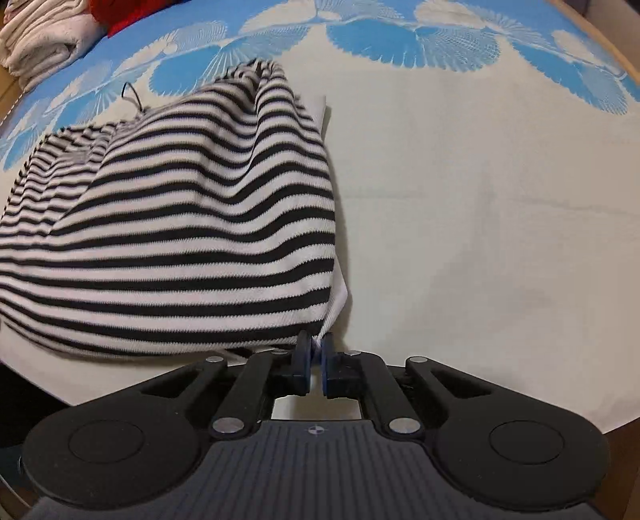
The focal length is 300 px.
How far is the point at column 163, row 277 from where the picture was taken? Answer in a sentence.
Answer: From where the picture was taken, the point at column 163, row 277 is about 0.169 m away.
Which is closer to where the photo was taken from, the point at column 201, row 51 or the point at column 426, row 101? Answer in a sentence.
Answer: Of the two, the point at column 201, row 51 and the point at column 426, row 101, the one nearest the camera is the point at column 426, row 101.
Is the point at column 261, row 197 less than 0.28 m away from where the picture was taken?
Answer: yep
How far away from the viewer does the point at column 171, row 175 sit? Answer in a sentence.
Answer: Seen from the camera, the point at column 171, row 175 lies at a depth of 0.181 m.
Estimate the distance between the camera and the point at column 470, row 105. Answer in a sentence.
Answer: The point at column 470, row 105 is at a depth of 0.245 m.
